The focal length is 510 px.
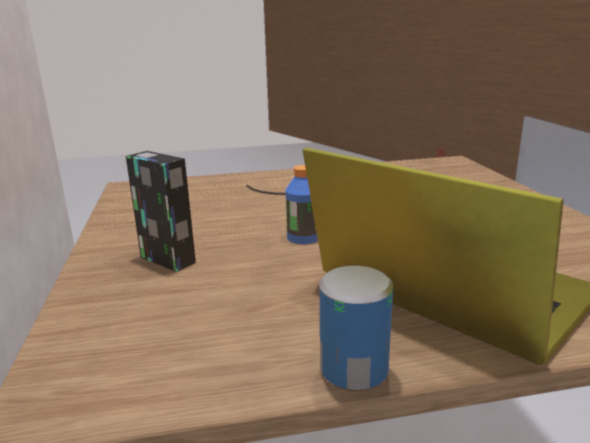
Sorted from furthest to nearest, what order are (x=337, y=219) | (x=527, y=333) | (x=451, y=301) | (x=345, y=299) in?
1. (x=337, y=219)
2. (x=451, y=301)
3. (x=527, y=333)
4. (x=345, y=299)

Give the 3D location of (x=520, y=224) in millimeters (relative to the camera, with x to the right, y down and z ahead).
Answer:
(216, 3, 485)

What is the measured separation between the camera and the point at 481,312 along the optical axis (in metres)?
0.57

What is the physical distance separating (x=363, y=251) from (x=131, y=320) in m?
0.32

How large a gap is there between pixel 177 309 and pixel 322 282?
0.838ft

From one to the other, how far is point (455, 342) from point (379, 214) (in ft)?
0.57

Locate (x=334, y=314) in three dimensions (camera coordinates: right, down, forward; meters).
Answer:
(0.038, 0.090, 0.491)

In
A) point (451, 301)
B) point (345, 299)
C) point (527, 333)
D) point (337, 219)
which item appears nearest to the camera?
point (345, 299)

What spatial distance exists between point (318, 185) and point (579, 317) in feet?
1.18

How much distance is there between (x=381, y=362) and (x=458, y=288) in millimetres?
137

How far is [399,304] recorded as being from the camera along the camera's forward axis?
666 mm

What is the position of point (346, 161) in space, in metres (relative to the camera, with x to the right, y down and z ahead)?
(0.062, -0.072, 0.611)

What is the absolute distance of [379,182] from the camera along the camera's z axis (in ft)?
1.93

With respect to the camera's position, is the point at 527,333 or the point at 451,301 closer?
the point at 527,333

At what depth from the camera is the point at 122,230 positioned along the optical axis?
3.102ft

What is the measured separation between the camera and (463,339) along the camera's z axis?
0.60 metres

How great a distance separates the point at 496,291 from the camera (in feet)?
1.78

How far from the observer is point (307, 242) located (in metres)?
0.86

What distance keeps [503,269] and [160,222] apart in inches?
19.08

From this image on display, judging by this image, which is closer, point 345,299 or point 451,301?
point 345,299

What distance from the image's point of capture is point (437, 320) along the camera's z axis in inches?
24.78

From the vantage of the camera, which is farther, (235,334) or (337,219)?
(337,219)

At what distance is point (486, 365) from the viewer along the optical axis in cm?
55.3
